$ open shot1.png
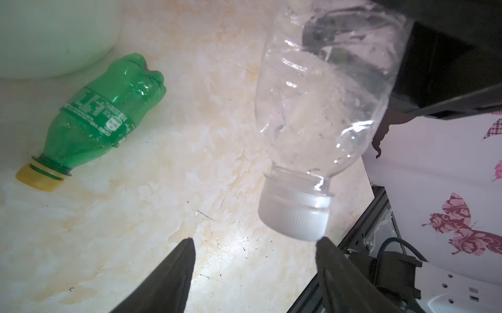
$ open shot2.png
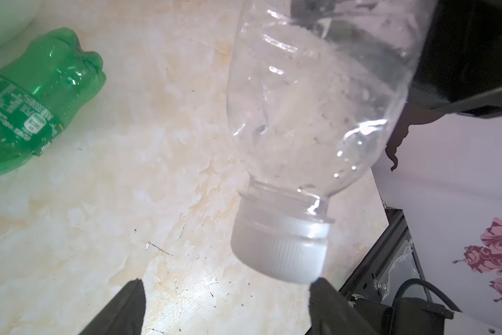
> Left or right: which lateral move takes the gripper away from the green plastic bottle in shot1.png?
Right
